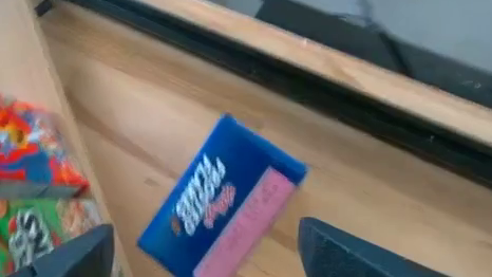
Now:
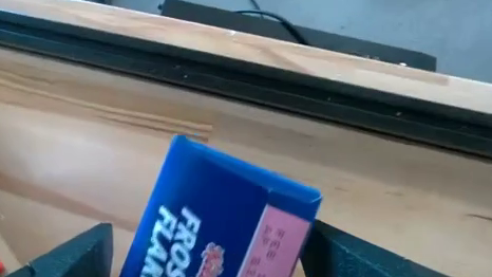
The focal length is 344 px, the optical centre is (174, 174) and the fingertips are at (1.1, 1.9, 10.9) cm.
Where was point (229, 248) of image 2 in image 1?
[239, 189]
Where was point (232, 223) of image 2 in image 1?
[245, 173]
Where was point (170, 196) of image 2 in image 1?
[211, 151]
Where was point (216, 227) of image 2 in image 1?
[235, 175]
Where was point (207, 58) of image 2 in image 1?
[275, 60]
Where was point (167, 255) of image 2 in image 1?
[201, 186]
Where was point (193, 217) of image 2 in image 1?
[221, 165]
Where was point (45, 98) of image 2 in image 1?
[144, 70]
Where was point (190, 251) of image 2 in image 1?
[215, 186]
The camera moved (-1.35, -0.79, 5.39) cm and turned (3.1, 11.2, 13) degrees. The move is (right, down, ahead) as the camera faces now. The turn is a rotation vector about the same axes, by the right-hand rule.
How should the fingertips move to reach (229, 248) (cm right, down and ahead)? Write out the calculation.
In image 1: (239, 189)
Lens distortion: small
Without the rotation = (239, 189) rotated by (-3.1, -11.2, -13) degrees = (175, 200)
Disparity in x = 175 - 229 = -54 px
Pixels from centre = 175 - 174 = 1 px
Depth = (focal length · move right - pixels from centre · move ahead) / disparity = (344 · (-1.35) - 1 · 5.39) / (-54) = (-464.4 - 5.39) / (-54) = -469.79 / (-54) = 8.7 cm
Right of the camera = (x - centre x) · depth / focal length = (229 - 174) · 8.7 / 344 = 1.4 cm
Down from the camera = (y - centre y) · depth / focal length = (248 - 174) · 8.7 / 344 = 1.9 cm
Offset = (right, down, depth) - fingertips = (1.4, 1.9, 8.7) - (1.1, 1.9, 10.9) = (0.3, 0.0, -2.2) cm
Would closing now pinch that exact spot? yes
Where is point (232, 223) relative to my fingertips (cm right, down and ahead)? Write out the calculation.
In image 1: (245, 173)
Lens distortion: small
Without the rotation = (245, 173) rotated by (-3.1, -11.2, -13) degrees = (177, 183)
Disparity in x = 177 - 232 = -55 px
Pixels from centre = 177 - 174 = 3 px
Depth = (focal length · move right - pixels from centre · move ahead) / disparity = (344 · (-1.35) - 3 · 5.39) / (-55) = (-464.4 - 16.17) / (-55) = -480.57 / (-55) = 8.7 cm
Right of the camera = (x - centre x) · depth / focal length = (232 - 174) · 8.7 / 344 = 1.5 cm
Down from the camera = (y - centre y) · depth / focal length = (223 - 174) · 8.7 / 344 = 1.2 cm
Offset = (right, down, depth) - fingertips = (1.5, 1.2, 8.7) - (1.1, 1.9, 10.9) = (0.4, -0.7, -2.2) cm
Would closing now pinch that exact spot? maybe
